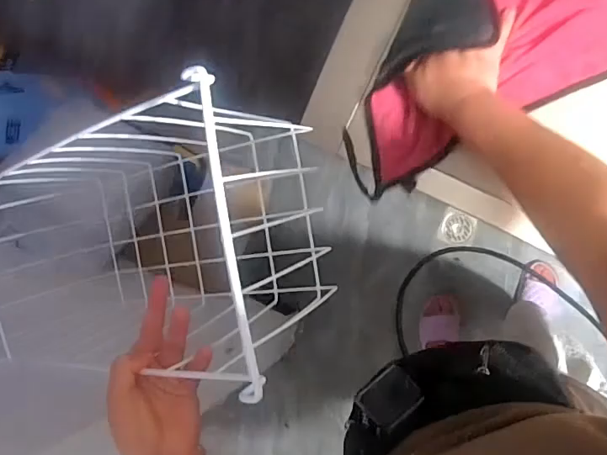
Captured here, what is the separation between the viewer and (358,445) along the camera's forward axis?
0.45m

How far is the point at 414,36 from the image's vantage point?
1.717 ft

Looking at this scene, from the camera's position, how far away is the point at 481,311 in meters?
1.33

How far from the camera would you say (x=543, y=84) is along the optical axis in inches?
19.39

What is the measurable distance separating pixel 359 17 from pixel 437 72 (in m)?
0.13

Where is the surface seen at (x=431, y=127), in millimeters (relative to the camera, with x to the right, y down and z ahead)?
(131, -106, 526)

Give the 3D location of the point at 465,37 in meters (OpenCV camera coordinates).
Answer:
(0.161, -0.201, 0.493)

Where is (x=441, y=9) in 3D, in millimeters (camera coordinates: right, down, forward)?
(141, -239, 510)

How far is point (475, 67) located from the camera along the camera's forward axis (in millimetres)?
482

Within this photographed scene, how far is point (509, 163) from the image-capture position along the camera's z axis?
409 mm

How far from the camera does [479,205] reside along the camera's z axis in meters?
0.52

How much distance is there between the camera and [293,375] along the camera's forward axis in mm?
1516

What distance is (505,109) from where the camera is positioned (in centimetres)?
43.3
